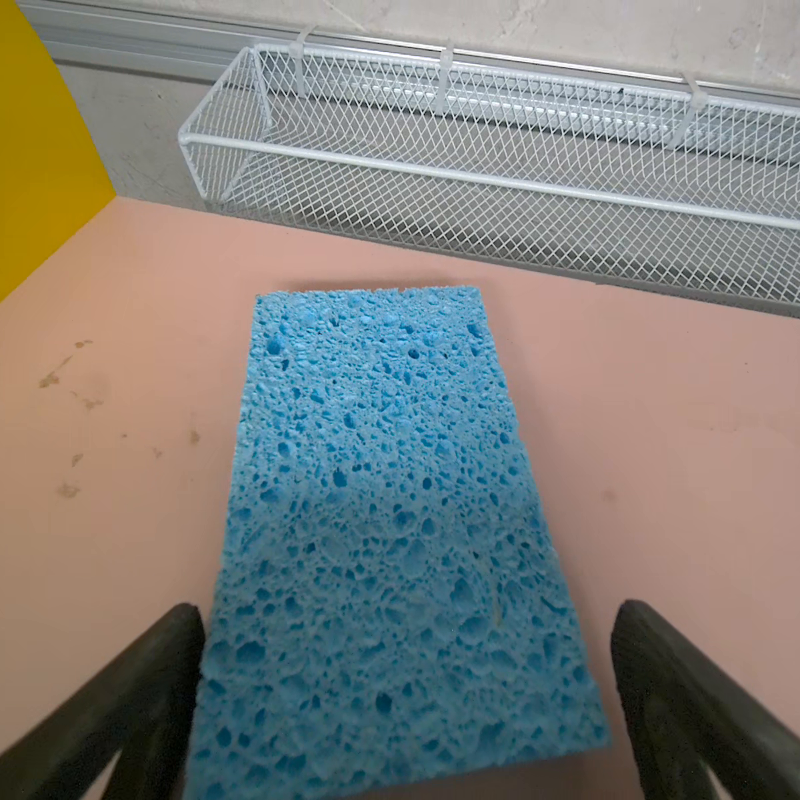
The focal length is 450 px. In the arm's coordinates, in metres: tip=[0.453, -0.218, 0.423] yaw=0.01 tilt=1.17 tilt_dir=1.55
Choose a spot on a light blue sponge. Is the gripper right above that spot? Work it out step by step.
Light blue sponge: at (388, 527)
Spot straight below the gripper: (406, 638)
Error right in the picture ~ -0.005 m
Error up in the picture ~ 0.017 m
Picture right, in the arm's axes = (cos(yaw), sin(yaw)) = (cos(0.01), sin(0.01)) = (1.000, 0.010)
Picture up, in the arm's axes = (-sin(yaw), cos(yaw)) = (-0.010, 1.000)
Move = error right * picture right + error up * picture up = -0.005 * (1.000, 0.010) + 0.017 * (-0.010, 1.000) = (-0.005, 0.017) m
Target = tip + move = (0.453, -0.218) + (-0.005, 0.017) = (0.448, -0.201) m
Distance to move = sqrt((-0.005)**2 + 0.017**2) = 0.018 m
Lined up (within 0.02 m)? 0.018 < 0.02, so yes
